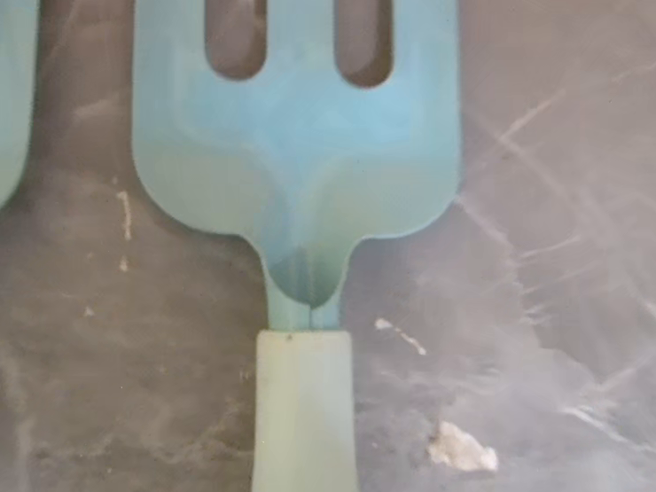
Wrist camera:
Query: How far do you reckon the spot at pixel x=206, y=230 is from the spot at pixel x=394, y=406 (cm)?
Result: 5.2
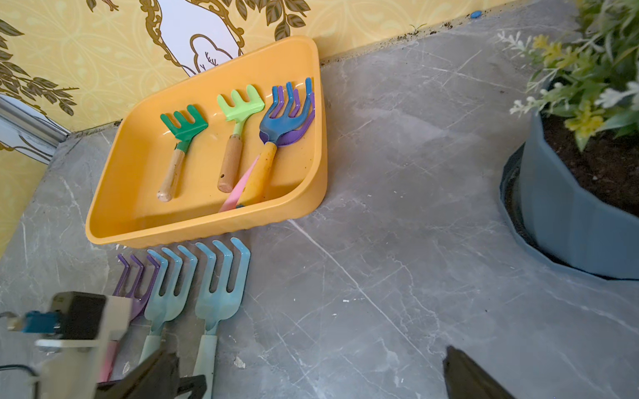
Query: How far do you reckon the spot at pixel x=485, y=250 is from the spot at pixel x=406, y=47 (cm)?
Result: 28.5
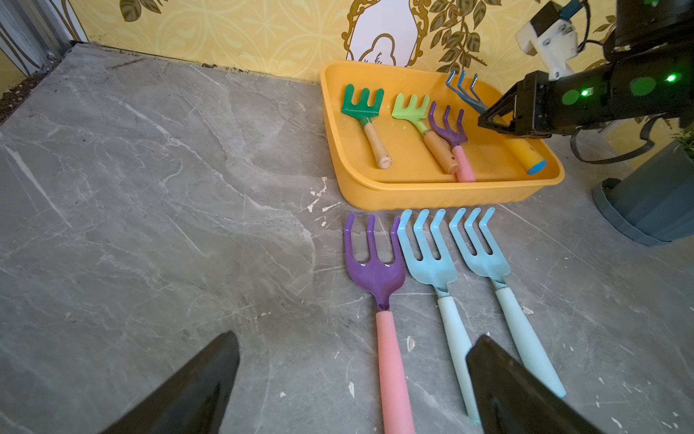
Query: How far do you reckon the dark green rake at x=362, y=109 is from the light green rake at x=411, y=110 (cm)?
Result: 9.7
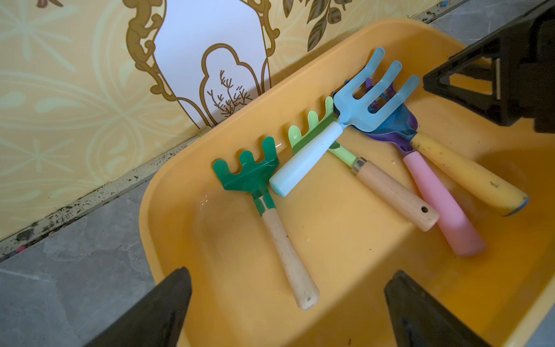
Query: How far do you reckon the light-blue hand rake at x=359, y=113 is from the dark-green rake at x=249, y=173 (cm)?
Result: 14.9
